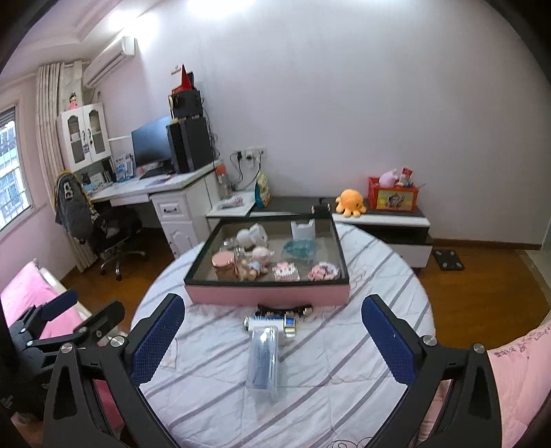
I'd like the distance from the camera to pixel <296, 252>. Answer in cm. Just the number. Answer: 41.6
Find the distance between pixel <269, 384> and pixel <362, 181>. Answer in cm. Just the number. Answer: 147.9
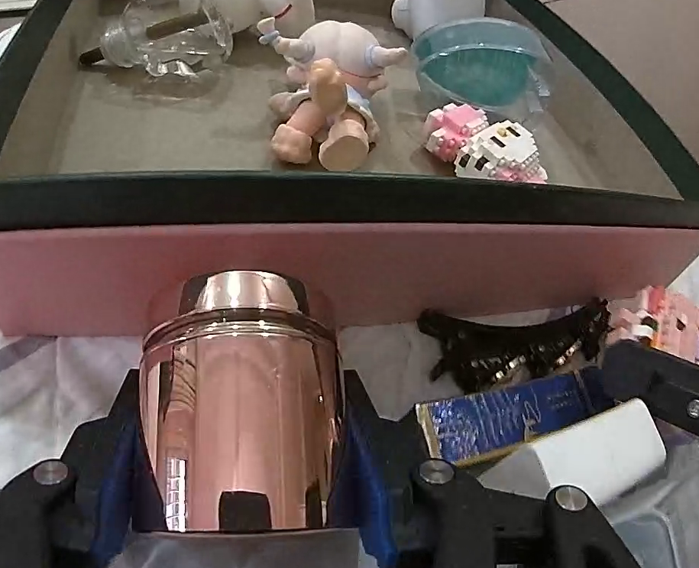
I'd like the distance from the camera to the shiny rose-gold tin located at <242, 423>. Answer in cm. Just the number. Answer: 7.6
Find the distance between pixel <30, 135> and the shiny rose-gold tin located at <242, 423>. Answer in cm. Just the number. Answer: 11.7
